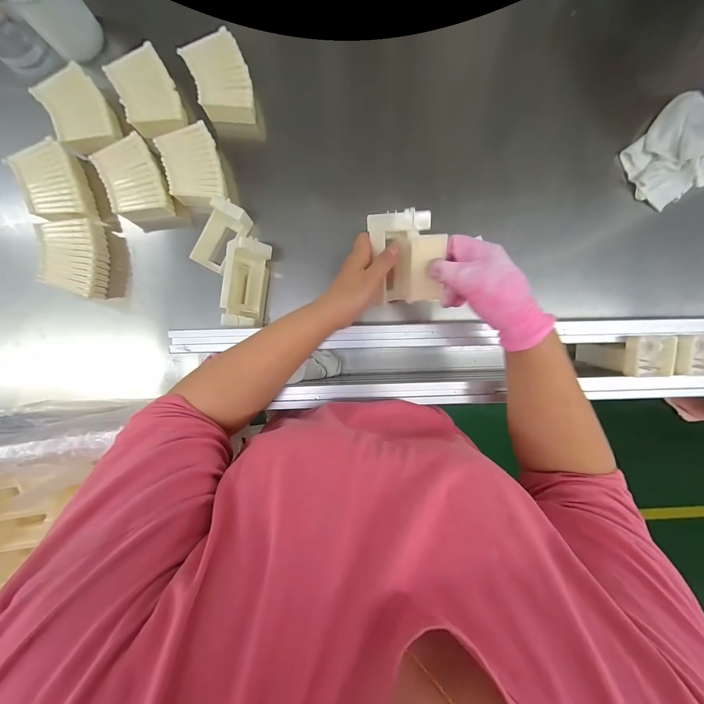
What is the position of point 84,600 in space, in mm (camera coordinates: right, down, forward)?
(-123, 115, 139)

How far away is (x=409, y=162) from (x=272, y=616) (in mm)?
611

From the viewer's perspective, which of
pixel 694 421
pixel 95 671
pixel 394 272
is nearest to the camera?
pixel 95 671

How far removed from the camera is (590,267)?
54.1 cm

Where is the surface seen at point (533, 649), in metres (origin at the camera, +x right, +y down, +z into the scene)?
(0.094, 0.154, 0.156)

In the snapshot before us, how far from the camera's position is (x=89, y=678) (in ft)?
0.387

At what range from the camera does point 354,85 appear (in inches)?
18.08

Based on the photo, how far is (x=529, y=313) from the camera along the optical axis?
0.279 meters

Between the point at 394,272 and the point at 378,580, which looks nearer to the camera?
the point at 378,580

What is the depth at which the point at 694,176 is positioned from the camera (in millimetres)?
505

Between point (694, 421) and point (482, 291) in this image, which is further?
point (694, 421)

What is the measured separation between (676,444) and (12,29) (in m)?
2.597

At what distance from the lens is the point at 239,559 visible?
16.3 centimetres

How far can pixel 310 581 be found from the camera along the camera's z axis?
16.4cm

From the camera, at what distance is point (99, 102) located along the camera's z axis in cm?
44.6

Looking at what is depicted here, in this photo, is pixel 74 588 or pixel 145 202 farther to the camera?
pixel 145 202

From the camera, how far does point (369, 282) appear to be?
30.8cm

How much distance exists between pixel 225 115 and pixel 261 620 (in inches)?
24.57

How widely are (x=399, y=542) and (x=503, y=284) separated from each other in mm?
230

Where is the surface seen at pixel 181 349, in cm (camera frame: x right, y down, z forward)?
(-20.7, -0.3, 36.4)

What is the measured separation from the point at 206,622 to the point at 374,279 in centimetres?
27.8

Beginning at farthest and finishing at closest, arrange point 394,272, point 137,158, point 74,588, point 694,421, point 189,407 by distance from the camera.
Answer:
point 694,421 → point 137,158 → point 394,272 → point 189,407 → point 74,588

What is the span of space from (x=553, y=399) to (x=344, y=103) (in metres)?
0.512
